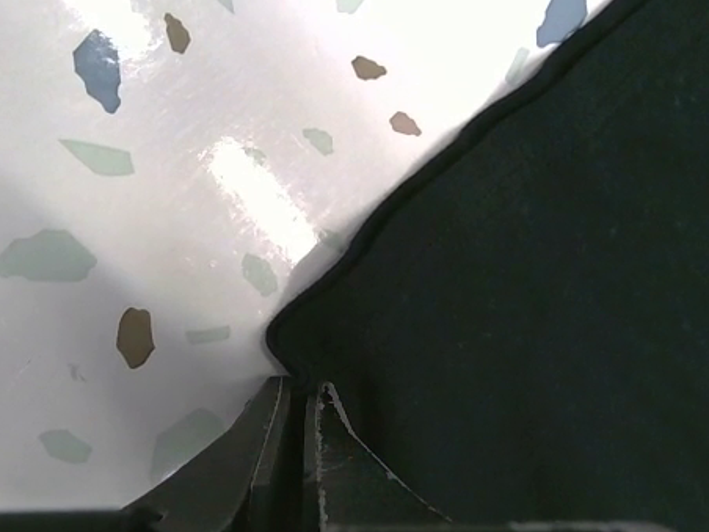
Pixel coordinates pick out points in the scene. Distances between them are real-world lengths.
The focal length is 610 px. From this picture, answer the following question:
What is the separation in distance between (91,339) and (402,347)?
8.0 centimetres

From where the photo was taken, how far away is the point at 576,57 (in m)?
0.17

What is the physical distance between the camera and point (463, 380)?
0.18 meters

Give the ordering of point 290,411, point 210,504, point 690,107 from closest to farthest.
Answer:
1. point 210,504
2. point 290,411
3. point 690,107

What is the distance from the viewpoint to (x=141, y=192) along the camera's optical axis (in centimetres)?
13.2

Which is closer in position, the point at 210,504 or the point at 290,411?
the point at 210,504

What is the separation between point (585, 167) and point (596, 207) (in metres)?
0.01

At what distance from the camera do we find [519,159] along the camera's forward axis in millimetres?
169

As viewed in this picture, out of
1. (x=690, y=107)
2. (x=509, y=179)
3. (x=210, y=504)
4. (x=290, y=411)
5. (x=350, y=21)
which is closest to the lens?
(x=210, y=504)

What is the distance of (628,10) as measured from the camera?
17.5 centimetres

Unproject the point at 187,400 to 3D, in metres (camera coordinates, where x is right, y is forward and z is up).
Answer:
(-0.040, 0.143, -0.032)

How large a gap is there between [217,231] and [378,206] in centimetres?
4.1

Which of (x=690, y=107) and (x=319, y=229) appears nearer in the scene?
(x=319, y=229)

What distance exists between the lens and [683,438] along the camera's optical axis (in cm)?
21.8

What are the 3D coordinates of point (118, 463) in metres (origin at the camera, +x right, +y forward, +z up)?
(-0.055, 0.139, -0.046)

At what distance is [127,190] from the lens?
0.430ft

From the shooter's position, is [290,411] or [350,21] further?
[350,21]

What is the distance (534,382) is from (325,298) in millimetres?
76

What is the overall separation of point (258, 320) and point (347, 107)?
55mm

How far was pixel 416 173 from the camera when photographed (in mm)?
158

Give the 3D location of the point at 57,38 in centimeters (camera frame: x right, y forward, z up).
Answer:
(-6.0, 12.2, 4.6)

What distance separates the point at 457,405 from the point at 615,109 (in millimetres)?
96

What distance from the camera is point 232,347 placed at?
0.15 meters
